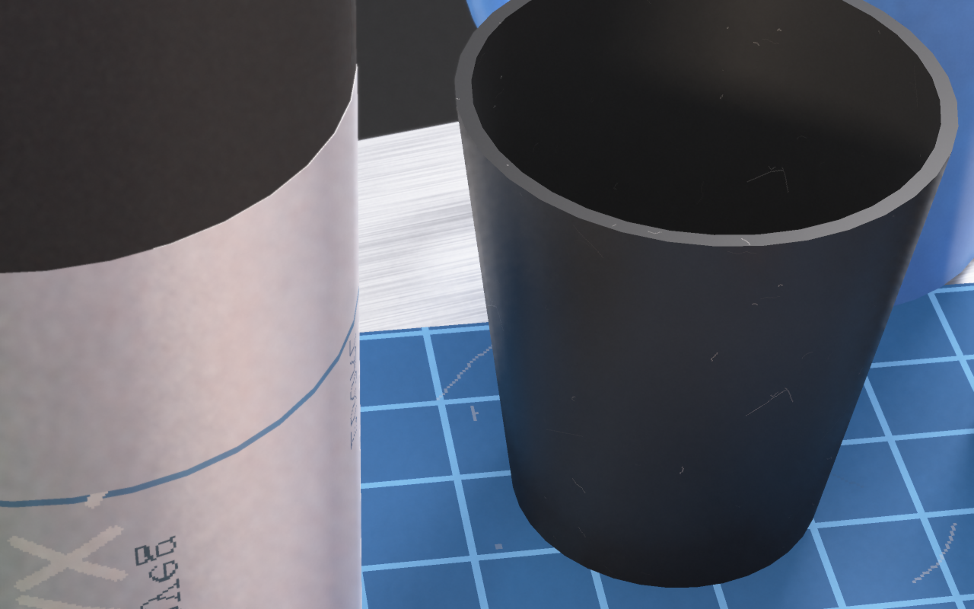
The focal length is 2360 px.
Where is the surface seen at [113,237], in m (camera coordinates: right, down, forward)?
(-0.044, -0.008, 0.281)

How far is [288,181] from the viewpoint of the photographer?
296 millimetres

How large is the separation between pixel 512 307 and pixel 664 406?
3.3 cm

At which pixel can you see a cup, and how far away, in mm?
(687, 338), 403 mm

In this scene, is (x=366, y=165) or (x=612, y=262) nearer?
(x=612, y=262)

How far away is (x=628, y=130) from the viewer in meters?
0.469

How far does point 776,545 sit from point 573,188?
3.18 inches

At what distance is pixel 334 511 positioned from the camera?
1.132 feet

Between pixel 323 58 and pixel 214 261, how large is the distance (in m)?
0.029

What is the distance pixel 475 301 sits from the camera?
522 mm

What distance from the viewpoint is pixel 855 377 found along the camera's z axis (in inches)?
17.03

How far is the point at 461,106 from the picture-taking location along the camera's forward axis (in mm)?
414

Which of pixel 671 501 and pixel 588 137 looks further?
pixel 588 137

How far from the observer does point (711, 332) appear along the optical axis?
401mm

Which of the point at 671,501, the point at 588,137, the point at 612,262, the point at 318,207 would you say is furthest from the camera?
the point at 588,137

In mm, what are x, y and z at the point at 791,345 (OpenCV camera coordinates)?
(53, 7, 408)

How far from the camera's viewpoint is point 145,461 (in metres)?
0.305

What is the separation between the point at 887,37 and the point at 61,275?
0.673ft
